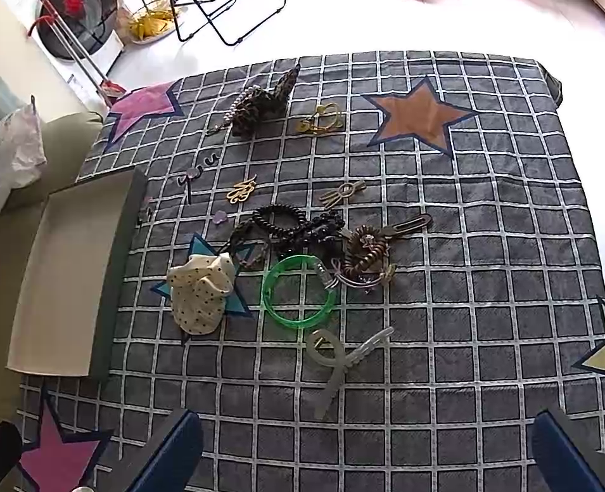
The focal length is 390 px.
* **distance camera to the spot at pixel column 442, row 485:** 28.5 cm.
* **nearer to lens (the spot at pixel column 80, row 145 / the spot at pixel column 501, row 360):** The spot at pixel column 501, row 360.
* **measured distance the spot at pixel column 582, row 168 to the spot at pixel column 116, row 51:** 241.5 cm.
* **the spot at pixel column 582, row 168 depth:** 100.6 cm.
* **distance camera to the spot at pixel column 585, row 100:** 113.9 cm.
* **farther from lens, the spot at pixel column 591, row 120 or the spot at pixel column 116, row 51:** The spot at pixel column 116, row 51.
